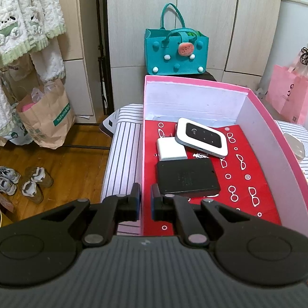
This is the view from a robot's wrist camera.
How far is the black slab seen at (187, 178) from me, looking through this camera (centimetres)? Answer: 25.7 cm.
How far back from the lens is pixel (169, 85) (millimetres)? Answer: 297 mm.
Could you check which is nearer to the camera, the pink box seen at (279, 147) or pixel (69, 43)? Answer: The pink box seen at (279, 147).
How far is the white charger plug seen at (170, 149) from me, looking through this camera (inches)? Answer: 11.2 in.
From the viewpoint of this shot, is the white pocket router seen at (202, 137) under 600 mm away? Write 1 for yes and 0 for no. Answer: 1
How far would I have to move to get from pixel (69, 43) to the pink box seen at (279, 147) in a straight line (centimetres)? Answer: 113.5 cm.
